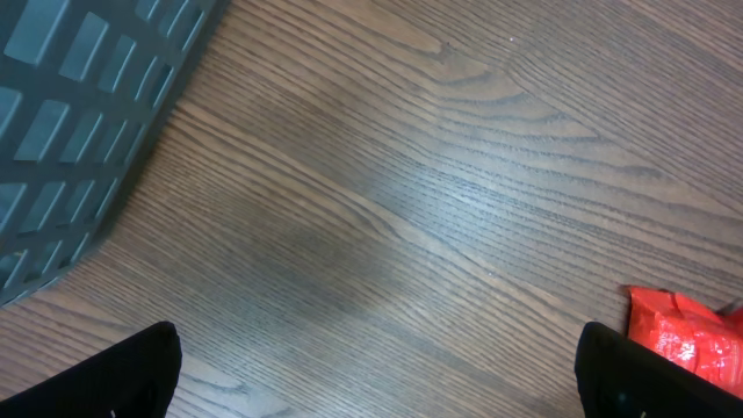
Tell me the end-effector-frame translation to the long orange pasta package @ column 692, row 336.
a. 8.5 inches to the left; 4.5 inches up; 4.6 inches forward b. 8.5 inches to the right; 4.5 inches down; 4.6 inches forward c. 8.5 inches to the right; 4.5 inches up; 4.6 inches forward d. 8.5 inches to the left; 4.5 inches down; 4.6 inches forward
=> b
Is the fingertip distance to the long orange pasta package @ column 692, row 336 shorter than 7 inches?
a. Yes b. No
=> b
